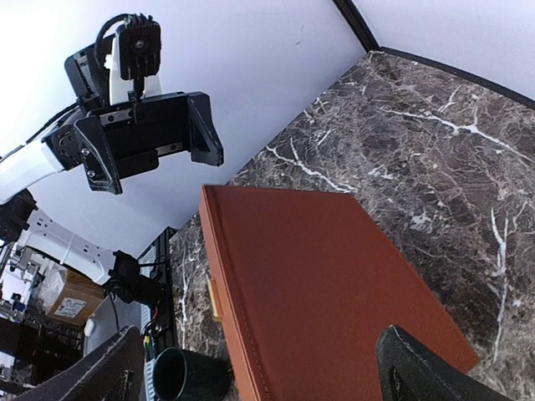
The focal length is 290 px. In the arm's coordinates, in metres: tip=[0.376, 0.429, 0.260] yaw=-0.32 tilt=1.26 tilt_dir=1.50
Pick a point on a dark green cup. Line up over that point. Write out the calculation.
Dark green cup: at (188, 369)
Going straight down, the gripper lands at: (350, 365)
Offset right in the image ≈ -0.256 m
Offset up in the image ≈ 0.029 m
Image right, in the arm's axes = (cos(yaw), sin(yaw)) = (cos(-0.32), sin(-0.32)) = (0.949, -0.315)
Image up, in the arm's axes = (-sin(yaw), cos(yaw)) = (0.315, 0.949)
Move = offset right · image right + offset up · image up = -0.256 · (0.949, -0.315) + 0.029 · (0.315, 0.949) = (-0.234, 0.108) m
Goal = tip + move = (0.376, 0.429) + (-0.234, 0.108) = (0.142, 0.537) m
Length of the move = √((-0.234)² + 0.108²) = 0.258 m
Lined up before moving (within 0.02 m)? 0.258 ≥ 0.02, so no
